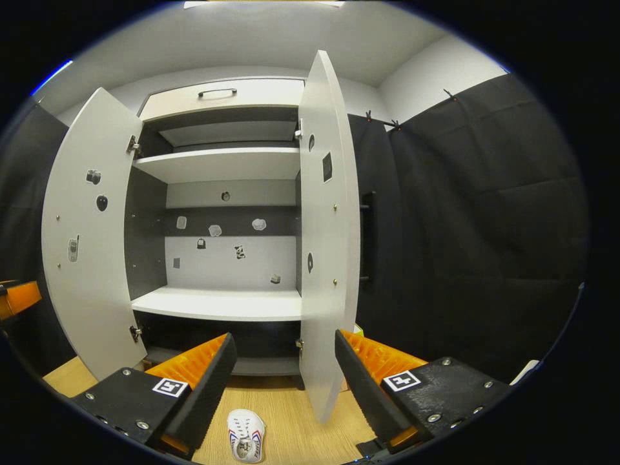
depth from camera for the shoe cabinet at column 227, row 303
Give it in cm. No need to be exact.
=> It's about 54 centimetres away.
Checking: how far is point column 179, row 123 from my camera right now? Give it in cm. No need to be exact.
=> That's 51 centimetres.
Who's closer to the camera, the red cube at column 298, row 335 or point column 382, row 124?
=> I can't spot any red cube.
